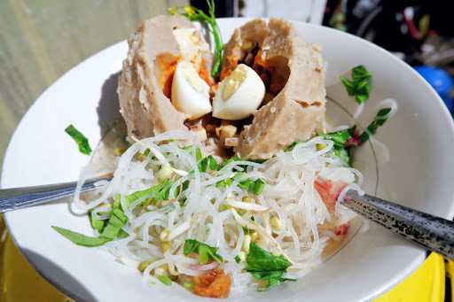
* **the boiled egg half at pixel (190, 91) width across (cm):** 2.0
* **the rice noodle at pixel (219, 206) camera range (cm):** 26.1
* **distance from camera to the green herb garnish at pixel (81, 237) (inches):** 9.8
